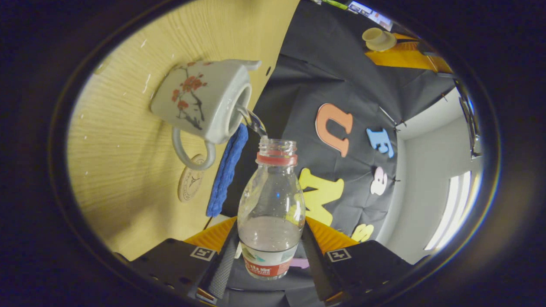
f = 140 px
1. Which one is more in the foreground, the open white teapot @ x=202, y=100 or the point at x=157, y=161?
The open white teapot @ x=202, y=100
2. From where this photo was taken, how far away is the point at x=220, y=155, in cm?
About 37.3 cm
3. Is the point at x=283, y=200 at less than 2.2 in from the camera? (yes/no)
No
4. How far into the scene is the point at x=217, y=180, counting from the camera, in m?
About 0.380 m
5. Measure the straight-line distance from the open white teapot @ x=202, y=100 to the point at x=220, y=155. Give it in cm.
About 32.7 cm
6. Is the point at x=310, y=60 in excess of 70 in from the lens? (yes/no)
No
